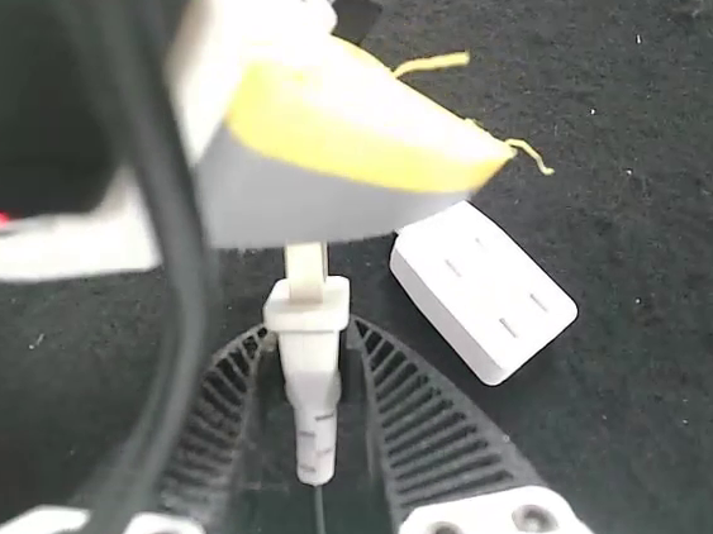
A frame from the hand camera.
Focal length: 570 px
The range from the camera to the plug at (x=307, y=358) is 4.4 in.
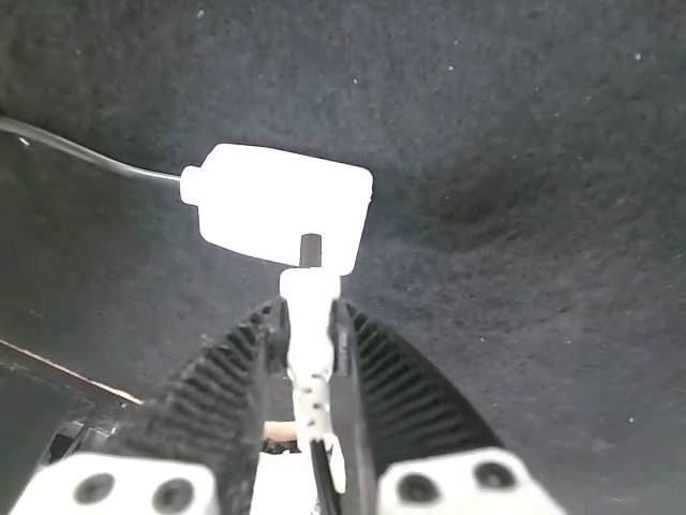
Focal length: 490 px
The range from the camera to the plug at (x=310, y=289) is 5.1 in.
